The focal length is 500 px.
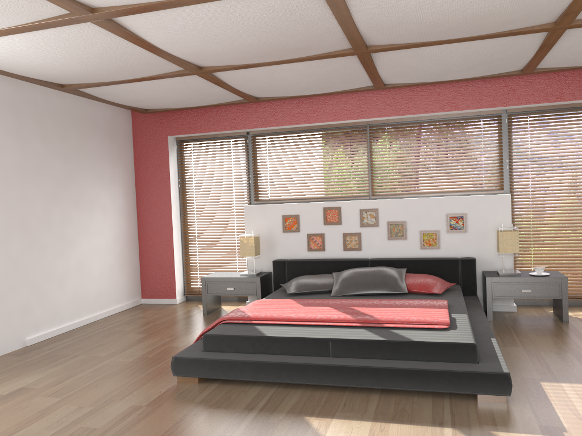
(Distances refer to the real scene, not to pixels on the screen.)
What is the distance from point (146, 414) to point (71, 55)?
2493 mm

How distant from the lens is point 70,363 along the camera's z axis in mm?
4074

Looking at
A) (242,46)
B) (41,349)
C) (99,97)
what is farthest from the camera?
(99,97)

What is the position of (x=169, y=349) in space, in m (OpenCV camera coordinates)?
(-1.04, 1.13, 4.32)

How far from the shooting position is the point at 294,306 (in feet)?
14.0

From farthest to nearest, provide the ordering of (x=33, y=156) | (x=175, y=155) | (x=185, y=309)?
(x=175, y=155) > (x=185, y=309) > (x=33, y=156)

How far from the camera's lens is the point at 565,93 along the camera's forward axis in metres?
5.03

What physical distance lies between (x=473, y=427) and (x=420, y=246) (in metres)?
2.87

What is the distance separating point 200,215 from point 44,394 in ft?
10.7

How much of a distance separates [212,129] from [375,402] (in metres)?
4.03

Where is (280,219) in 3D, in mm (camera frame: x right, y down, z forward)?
(-121, 16, 5800)

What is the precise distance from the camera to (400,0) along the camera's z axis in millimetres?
2866

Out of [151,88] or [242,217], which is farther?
[242,217]

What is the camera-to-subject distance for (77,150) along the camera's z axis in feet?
17.7

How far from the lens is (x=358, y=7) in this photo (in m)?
2.99

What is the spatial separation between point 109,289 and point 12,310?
1398 mm

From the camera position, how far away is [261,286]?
17.9ft

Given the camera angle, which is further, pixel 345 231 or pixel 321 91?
pixel 345 231

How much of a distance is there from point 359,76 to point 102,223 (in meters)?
3.29

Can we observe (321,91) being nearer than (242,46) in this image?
No

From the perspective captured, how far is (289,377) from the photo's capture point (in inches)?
128

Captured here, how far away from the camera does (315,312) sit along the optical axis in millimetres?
3898

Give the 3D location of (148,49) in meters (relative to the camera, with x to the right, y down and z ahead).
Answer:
(-1.02, -1.21, 3.60)
